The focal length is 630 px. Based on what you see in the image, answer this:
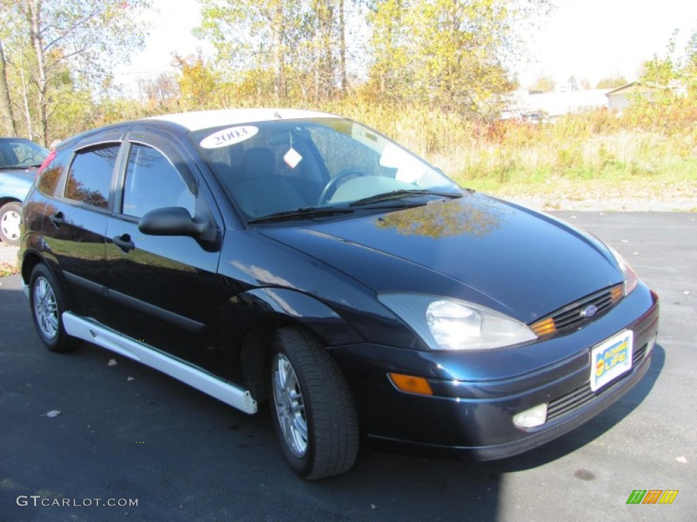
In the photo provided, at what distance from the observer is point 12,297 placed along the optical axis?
21.9 feet

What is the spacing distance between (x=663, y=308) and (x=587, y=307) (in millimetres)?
2628

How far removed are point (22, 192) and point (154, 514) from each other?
8.01 meters

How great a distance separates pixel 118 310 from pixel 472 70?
1790 centimetres

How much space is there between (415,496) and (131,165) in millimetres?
2525

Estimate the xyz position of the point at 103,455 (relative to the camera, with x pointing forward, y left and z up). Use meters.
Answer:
(3.22, 1.26, -1.00)

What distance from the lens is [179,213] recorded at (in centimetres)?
305

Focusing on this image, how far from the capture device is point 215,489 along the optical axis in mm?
2850

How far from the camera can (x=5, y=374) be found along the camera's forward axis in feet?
14.5

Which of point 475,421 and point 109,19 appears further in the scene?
point 109,19

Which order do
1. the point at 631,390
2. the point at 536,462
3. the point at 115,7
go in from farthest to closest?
the point at 115,7 > the point at 631,390 > the point at 536,462

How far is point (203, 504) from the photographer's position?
274 cm

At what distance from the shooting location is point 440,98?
1983 cm

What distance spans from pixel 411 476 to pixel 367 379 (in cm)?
68

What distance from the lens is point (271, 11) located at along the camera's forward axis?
2134 cm

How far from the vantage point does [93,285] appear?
158 inches

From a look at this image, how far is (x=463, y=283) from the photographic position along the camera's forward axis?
2.54 meters

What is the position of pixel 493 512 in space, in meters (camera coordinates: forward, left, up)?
(2.52, -0.58, -1.01)

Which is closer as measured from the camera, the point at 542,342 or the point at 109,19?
the point at 542,342

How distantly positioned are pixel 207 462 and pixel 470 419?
1.44 m

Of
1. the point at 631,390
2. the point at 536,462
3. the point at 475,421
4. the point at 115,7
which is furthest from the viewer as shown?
the point at 115,7

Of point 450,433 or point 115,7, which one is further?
point 115,7

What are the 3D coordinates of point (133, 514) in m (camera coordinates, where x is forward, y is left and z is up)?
(2.70, 0.92, -1.09)
